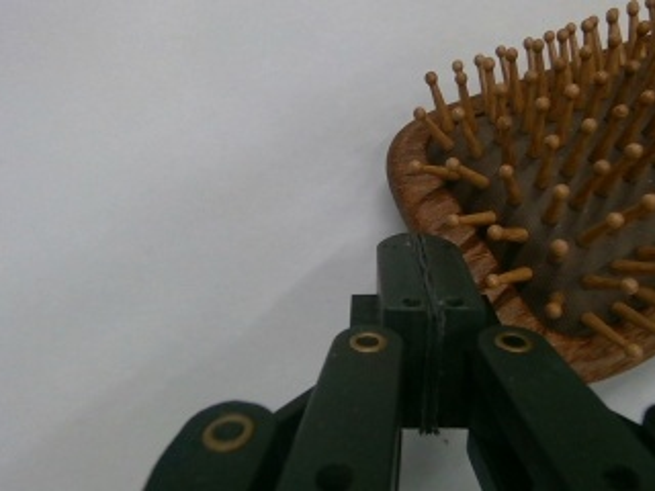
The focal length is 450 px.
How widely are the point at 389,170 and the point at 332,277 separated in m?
0.032

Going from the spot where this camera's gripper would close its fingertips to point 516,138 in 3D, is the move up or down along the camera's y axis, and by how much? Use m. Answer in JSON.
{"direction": "up", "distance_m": 0.034}

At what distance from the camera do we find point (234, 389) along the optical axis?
0.350 feet

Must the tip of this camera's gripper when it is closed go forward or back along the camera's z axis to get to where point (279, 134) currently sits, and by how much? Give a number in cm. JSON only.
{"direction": "forward", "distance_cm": 3.2}

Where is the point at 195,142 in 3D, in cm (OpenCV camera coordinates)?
(-4.1, -3.3, 14.5)

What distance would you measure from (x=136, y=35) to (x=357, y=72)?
0.281 feet

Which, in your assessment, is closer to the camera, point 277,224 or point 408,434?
point 408,434

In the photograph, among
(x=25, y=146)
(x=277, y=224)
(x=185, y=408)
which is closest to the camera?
(x=185, y=408)

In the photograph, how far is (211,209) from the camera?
0.132 metres

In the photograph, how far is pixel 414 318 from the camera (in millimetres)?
70

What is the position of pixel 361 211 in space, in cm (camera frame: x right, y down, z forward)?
(1.0, -1.0, 12.8)

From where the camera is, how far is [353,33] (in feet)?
0.544

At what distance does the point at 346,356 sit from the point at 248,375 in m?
0.053

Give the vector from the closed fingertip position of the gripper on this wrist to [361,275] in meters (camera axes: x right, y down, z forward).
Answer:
(-0.011, 0.000, 0.006)

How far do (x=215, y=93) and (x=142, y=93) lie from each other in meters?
0.025

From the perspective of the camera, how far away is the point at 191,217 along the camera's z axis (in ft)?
0.431

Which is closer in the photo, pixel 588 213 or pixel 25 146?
pixel 588 213

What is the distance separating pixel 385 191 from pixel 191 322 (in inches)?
2.53

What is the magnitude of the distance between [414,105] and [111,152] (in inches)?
3.86

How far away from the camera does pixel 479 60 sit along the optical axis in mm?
102

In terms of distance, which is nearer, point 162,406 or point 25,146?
point 162,406

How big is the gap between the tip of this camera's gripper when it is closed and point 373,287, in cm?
1.0

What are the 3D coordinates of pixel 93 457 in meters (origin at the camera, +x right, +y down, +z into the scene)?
(-0.051, 0.047, 0.102)

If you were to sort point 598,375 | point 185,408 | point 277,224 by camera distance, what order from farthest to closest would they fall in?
point 277,224
point 185,408
point 598,375

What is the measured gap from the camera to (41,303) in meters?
0.122

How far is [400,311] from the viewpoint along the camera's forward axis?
7.0cm

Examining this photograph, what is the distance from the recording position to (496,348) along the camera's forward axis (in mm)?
61
